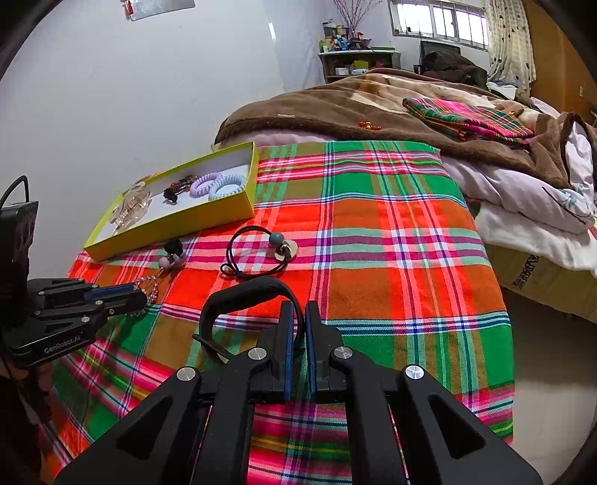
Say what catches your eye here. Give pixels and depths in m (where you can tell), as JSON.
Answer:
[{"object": "wall", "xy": [149, 93], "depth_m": 0.687}, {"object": "brown blanket", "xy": [335, 108], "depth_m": 0.474}, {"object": "folded plaid cloth", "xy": [466, 115]}, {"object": "black wristband", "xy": [243, 298], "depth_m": 0.127}, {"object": "floor", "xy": [552, 354]}]

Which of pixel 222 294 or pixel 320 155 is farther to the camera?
pixel 320 155

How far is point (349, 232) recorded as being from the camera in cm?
19.2

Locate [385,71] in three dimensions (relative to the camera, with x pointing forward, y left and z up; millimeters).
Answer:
(1129, -604, 1226)

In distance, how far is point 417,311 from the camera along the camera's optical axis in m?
0.13

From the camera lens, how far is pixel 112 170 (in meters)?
0.69

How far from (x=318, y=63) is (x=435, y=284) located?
2311 mm

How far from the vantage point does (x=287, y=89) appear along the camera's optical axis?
1.44 metres

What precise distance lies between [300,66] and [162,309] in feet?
6.68

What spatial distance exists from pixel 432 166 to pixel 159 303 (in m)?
0.34

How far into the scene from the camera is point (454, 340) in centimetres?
11.2

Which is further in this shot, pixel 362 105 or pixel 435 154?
pixel 362 105

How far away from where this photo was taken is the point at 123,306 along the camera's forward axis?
0.482ft

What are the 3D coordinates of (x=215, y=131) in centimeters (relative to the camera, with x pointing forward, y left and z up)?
(110.0, 45.2, 66.0)

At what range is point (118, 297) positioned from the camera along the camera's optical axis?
14.8cm

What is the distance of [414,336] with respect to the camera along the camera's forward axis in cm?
12.3

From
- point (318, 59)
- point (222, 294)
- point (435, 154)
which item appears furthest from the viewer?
point (318, 59)

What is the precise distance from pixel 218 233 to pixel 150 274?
0.295ft
